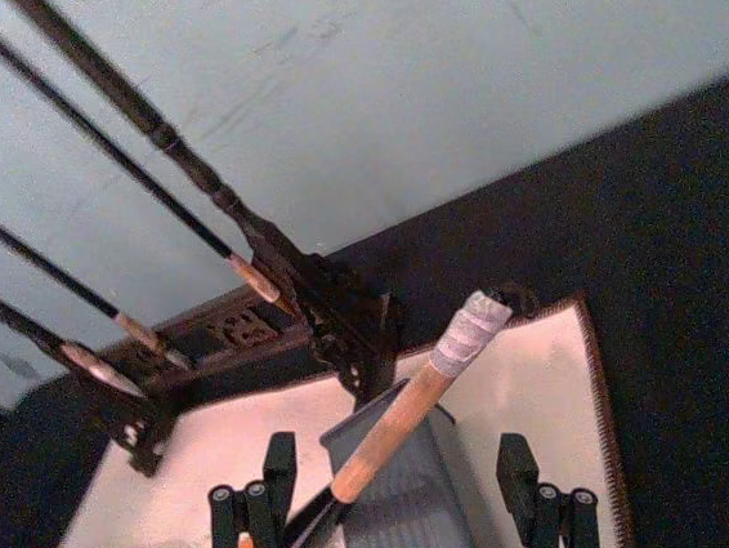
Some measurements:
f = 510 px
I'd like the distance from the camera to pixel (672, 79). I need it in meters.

I'd say 0.344 m.

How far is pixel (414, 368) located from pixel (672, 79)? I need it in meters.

~0.265 m

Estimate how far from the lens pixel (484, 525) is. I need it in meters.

Roughly 0.224 m from the viewpoint.

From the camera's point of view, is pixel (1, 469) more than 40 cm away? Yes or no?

Yes.

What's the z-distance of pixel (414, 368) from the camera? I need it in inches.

Pixel (414, 368) sits about 13.2 in away.

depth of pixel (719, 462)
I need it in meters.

0.201 m.

